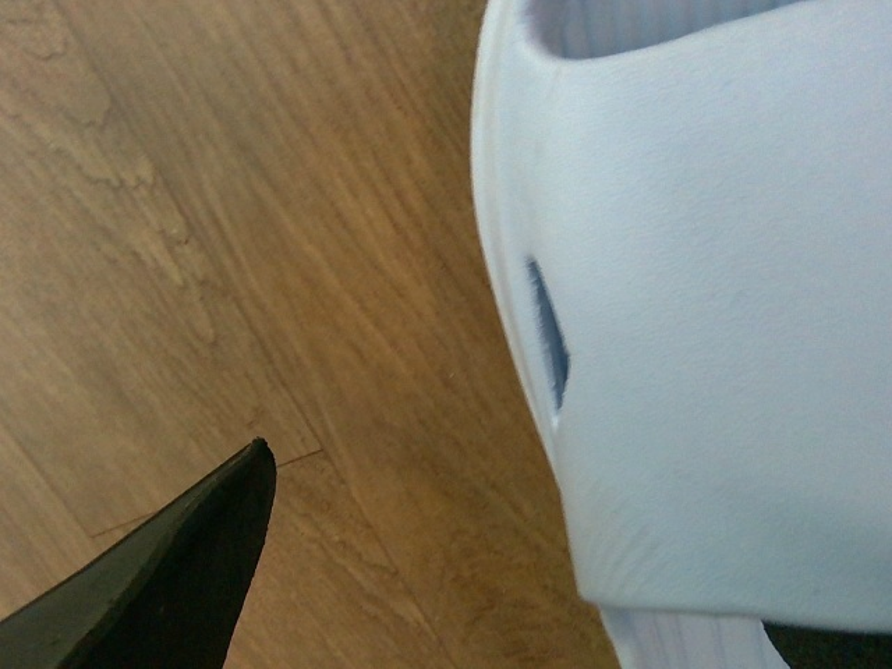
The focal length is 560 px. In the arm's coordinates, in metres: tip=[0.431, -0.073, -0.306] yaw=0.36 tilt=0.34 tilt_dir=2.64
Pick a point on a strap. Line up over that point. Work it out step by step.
Strap: pixel (697, 321)
Going straight down, the gripper lands at: (514, 389)
Error right in the picture ≈ 0.027 m
Error up in the picture ≈ 0.032 m
Picture right, in the arm's axes = (cos(yaw), sin(yaw)) = (cos(0.36), sin(0.36)) = (0.936, 0.352)
Picture up, in the arm's axes = (-sin(yaw), cos(yaw)) = (-0.352, 0.936)
Move = error right * picture right + error up * picture up = 0.027 * (0.936, 0.352) + 0.032 * (-0.352, 0.936) = (0.014, 0.039) m
Goal = tip + move = (0.431, -0.073) + (0.014, 0.039) = (0.445, -0.034) m
Distance to move = sqrt(0.014^2 + 0.039^2) = 0.041 m
Already lined up (within 0.02 m)? 0.041 >= 0.02, so no
